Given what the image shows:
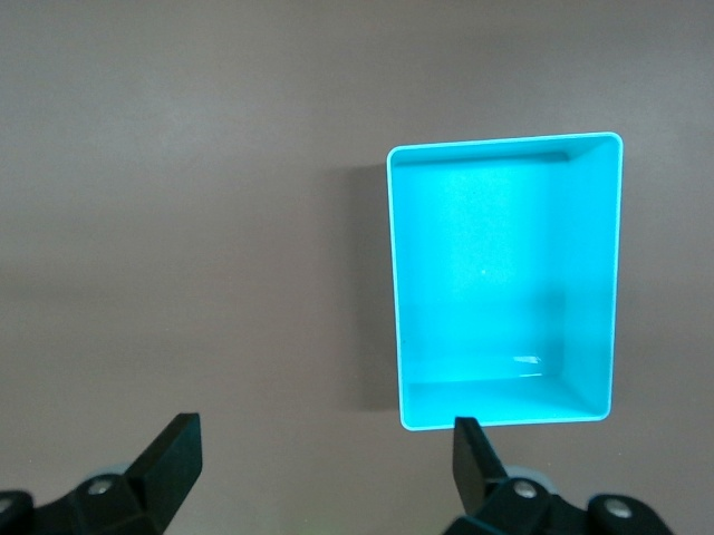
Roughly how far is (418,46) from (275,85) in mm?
181

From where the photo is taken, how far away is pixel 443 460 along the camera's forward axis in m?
0.615

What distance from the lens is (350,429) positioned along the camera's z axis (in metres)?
0.610

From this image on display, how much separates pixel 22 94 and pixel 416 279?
55.2 centimetres

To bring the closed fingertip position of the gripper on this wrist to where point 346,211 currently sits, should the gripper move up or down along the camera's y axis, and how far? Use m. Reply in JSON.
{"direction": "up", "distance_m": 0.134}

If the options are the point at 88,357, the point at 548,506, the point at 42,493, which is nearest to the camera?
the point at 548,506

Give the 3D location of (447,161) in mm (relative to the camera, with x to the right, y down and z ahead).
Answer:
(110, -135, 539)

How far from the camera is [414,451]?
0.613 meters

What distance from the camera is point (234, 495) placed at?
0.634 meters

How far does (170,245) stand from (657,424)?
28.02 inches

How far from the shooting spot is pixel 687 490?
613 mm

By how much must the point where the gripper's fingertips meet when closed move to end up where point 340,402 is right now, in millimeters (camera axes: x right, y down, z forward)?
(-16, 127, 439)

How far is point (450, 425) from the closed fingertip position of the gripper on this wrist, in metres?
0.366

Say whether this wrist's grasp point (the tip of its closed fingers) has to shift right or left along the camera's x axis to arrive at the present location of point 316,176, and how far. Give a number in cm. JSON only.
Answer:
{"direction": "left", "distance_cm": 4.4}

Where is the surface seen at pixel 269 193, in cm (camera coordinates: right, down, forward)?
(-11.6, -9.7, 55.4)

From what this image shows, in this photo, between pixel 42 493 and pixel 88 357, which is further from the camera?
pixel 42 493

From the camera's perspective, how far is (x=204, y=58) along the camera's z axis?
20.73 inches

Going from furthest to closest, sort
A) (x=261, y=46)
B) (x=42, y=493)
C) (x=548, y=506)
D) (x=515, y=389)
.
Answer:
(x=42, y=493)
(x=515, y=389)
(x=261, y=46)
(x=548, y=506)

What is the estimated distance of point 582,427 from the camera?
0.601 meters

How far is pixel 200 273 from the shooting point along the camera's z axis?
575 millimetres

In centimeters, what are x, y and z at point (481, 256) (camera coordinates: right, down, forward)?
(15.8, -1.6, 56.0)

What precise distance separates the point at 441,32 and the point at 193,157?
0.342 metres

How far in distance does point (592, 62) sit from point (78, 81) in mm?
634

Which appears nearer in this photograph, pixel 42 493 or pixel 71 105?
pixel 71 105

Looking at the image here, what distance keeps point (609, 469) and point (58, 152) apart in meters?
0.867

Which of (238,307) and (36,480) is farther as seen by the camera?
(36,480)

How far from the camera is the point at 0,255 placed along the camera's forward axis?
0.578 meters
